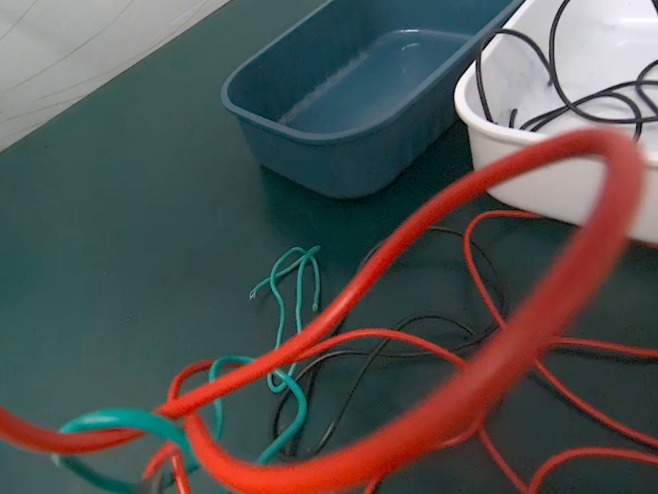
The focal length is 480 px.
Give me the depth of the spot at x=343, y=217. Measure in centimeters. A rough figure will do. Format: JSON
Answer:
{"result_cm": 35}
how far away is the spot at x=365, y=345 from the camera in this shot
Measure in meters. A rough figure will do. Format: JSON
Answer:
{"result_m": 0.28}
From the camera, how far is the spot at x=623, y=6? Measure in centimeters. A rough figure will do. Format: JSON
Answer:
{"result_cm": 42}
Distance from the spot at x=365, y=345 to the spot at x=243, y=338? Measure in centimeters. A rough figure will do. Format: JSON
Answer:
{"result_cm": 8}
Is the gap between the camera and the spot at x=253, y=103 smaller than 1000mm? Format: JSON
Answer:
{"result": true}
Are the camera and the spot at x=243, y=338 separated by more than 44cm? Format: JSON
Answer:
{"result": false}
